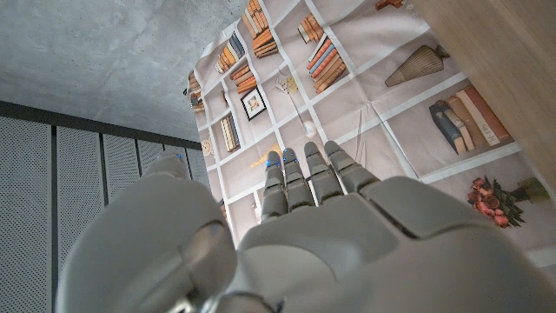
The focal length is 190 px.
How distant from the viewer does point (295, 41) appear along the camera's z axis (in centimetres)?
69.9

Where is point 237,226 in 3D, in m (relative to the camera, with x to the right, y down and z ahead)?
(-0.137, 0.225, 0.729)

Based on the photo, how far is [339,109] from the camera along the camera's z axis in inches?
22.79

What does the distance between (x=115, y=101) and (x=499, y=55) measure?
1573 mm

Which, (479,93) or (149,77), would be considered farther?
(149,77)

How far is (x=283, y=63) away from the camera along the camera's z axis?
0.720m

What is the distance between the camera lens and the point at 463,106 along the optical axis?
43.2 centimetres

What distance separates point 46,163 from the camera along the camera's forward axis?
0.957 meters

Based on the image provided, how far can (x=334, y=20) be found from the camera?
2.039 feet

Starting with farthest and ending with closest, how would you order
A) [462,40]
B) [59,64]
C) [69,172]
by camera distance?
[69,172], [59,64], [462,40]

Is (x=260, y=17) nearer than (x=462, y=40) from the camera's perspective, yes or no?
No

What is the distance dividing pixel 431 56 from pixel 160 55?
1.151 meters

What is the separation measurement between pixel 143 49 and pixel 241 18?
52.9cm

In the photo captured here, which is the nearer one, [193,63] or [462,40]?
[462,40]

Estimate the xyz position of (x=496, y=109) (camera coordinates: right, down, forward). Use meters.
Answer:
(0.455, -0.098, 0.395)

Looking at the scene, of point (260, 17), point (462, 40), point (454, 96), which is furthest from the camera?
point (260, 17)

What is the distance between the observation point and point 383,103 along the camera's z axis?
0.517m

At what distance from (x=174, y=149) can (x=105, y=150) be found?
1.507ft

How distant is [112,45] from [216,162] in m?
0.707

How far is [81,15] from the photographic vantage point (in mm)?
770

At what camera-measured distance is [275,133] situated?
0.692m

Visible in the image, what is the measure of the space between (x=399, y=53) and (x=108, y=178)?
1.494m

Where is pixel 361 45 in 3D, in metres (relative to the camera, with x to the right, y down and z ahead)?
(0.257, -0.311, 0.565)
